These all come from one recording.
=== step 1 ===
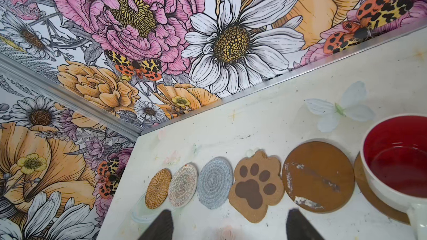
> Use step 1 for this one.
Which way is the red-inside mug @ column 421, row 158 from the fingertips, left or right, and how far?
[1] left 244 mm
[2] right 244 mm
2
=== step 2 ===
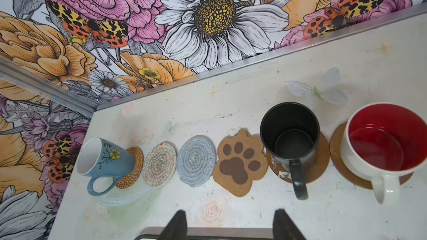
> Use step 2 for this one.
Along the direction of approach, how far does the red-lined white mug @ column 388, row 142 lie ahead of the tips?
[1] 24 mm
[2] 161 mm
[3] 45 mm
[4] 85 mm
2
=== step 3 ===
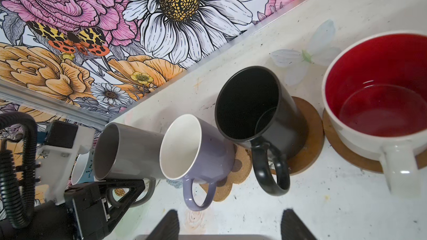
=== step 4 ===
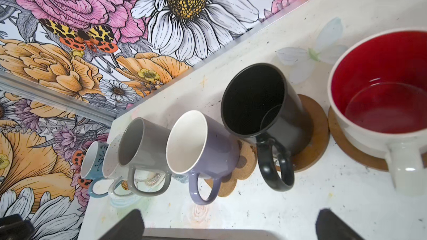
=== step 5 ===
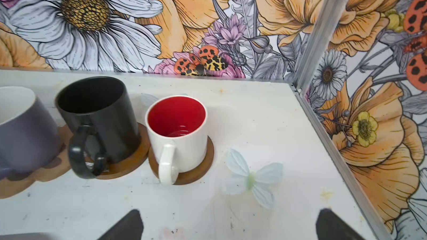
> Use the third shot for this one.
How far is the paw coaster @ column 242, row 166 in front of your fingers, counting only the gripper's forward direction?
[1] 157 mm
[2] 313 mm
1
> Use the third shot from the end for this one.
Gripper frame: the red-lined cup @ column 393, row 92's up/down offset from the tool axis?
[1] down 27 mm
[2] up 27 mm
2
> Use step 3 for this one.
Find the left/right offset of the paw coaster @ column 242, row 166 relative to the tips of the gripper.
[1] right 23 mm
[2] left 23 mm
1
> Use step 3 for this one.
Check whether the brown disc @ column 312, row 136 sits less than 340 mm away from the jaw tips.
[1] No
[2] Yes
2
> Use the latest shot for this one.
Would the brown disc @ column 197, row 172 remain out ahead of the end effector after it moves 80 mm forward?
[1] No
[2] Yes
2
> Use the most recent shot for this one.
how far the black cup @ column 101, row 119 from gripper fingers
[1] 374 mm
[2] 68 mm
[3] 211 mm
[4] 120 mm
3
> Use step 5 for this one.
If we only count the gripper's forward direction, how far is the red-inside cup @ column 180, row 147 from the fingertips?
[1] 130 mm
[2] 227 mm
1
